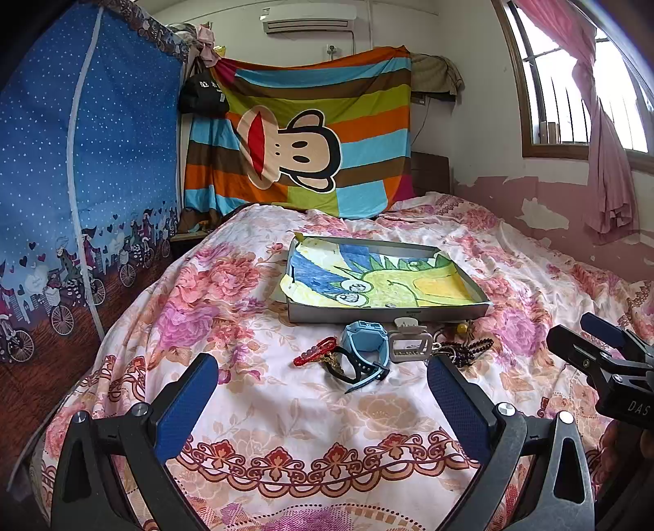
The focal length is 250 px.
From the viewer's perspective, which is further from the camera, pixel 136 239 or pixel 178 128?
pixel 178 128

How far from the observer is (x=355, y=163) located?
146.8 centimetres

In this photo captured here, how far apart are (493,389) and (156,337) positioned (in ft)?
1.32

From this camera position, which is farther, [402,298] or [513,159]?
[513,159]

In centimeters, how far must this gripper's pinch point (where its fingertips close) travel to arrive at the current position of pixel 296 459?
11.4

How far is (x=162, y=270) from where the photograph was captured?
1.04m

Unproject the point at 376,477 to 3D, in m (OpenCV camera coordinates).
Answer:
(0.035, 0.127, 0.128)

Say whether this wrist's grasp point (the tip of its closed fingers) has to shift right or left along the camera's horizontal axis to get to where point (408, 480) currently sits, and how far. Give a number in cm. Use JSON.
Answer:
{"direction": "right", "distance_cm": 5.5}

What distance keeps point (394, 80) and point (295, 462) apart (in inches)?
85.24

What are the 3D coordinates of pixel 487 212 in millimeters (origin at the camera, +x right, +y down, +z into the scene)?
(962, -424, 1197)

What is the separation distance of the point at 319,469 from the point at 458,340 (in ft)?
0.96

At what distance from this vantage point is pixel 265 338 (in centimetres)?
31.0

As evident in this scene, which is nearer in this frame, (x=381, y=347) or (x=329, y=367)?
(x=329, y=367)

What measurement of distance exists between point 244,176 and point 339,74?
1073 millimetres

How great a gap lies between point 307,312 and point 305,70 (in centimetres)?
182.5

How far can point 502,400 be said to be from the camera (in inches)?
8.00

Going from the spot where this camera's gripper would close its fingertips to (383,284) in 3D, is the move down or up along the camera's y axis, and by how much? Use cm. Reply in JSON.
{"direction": "up", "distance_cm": 3.5}

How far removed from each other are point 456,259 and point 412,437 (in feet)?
2.10

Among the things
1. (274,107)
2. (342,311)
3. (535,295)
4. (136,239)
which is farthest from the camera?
(274,107)

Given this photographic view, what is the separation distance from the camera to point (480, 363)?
0.26 meters

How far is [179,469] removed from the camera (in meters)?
0.13

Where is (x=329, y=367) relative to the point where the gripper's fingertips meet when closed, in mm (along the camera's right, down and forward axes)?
(8, 59, 146)

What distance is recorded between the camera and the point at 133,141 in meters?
0.66

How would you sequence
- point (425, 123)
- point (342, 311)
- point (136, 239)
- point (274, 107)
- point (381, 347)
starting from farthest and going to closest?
point (425, 123)
point (274, 107)
point (136, 239)
point (342, 311)
point (381, 347)

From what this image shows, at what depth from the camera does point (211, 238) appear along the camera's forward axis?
0.64 meters

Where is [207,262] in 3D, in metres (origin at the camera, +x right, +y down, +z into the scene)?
(-0.254, -0.048, 0.513)

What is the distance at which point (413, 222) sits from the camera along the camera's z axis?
4.069 ft
